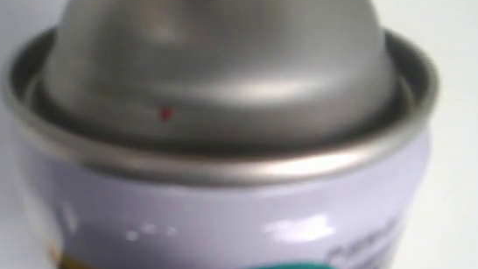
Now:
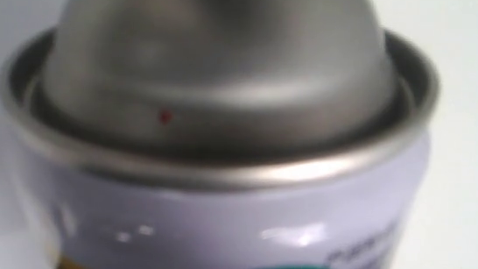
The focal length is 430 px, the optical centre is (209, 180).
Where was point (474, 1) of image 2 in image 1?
[431, 9]
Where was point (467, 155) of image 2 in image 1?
[441, 151]
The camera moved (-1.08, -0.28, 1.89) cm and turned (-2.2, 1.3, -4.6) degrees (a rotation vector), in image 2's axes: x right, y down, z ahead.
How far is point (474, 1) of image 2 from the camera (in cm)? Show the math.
Match in image 1: (431, 9)
Lens distortion: small
With the camera's turn undone = (431, 9) rotated by (2.2, -1.3, 4.6) degrees = (436, 10)
Parallax in x = 436 - 474 = -38 px
Pixels from centre = 436 - 209 = 227 px
Depth = (focal length · move right - pixels from centre · move ahead) / parallax = (430 · (-1.08) - 227 · 1.89) / (-38) = (-464.4 - 429.03) / (-38) = -893.43 / (-38) = 23.5 cm
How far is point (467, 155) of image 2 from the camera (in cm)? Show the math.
Match in image 1: (441, 151)
Lens distortion: small
With the camera's turn undone = (441, 151) rotated by (2.2, -1.3, 4.6) degrees = (431, 153)
Parallax in x = 431 - 467 = -36 px
Pixels from centre = 431 - 209 = 222 px
Depth = (focal length · move right - pixels from centre · move ahead) / parallax = (430 · (-1.08) - 222 · 1.89) / (-36) = (-464.4 - 419.58) / (-36) = -883.98 / (-36) = 24.6 cm
